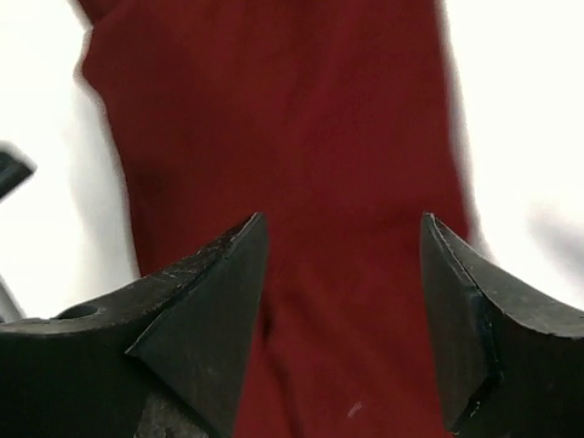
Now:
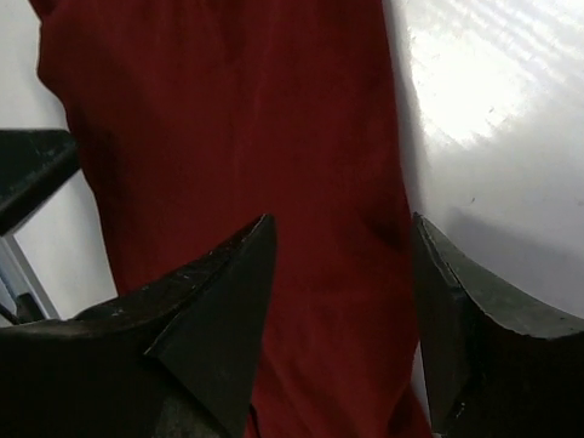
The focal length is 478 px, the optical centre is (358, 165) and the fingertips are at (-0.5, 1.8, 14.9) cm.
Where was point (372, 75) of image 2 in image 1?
[426, 70]
